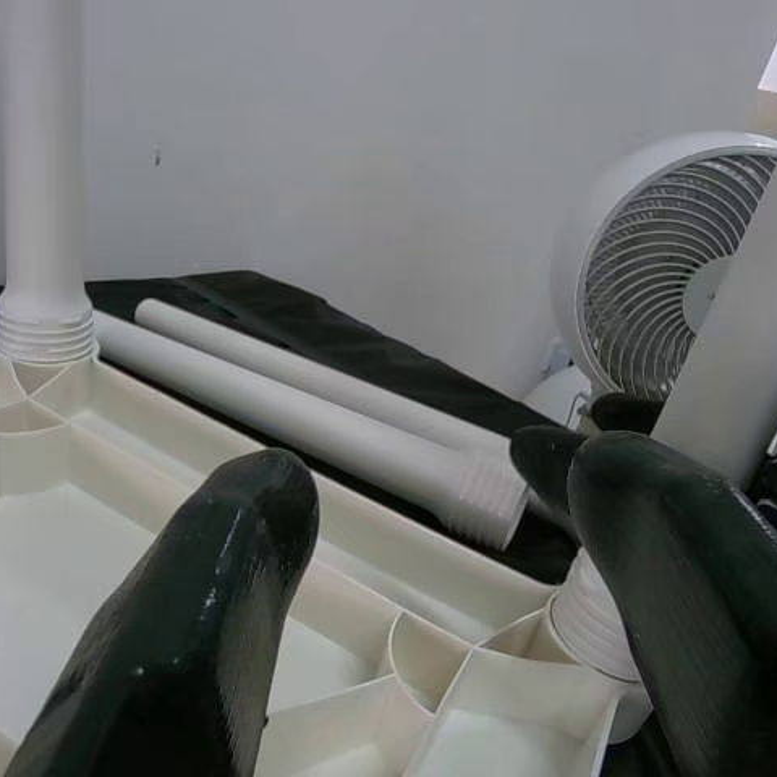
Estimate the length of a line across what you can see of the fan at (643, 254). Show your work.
Physical size ≈ 22.2 cm
Edge pixels: (587, 374), (701, 134)
Apparent size = √((701 − 587)² + (374 − 134)²) = 266 px
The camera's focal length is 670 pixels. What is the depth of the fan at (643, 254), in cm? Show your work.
Depth = focal length × physical size ÷ apparent size = 670 × 22.2 ÷ 266 = 55.9 cm
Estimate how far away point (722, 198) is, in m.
0.51
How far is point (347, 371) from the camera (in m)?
0.51
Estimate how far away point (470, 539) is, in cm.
36.0
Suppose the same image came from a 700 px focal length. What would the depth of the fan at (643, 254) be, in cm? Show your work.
Depth = focal length × physical size ÷ apparent size = 700 × 22.2 ÷ 266 = 58.4 cm
